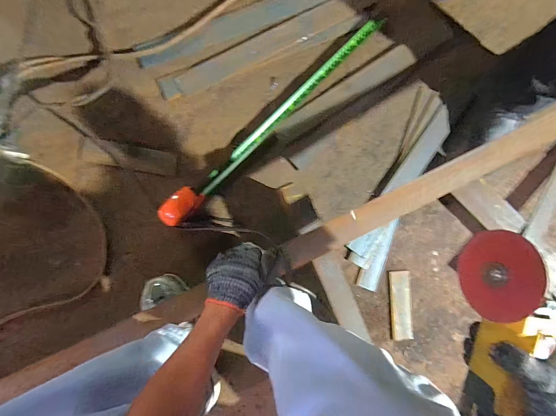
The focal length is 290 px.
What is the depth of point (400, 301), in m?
0.66
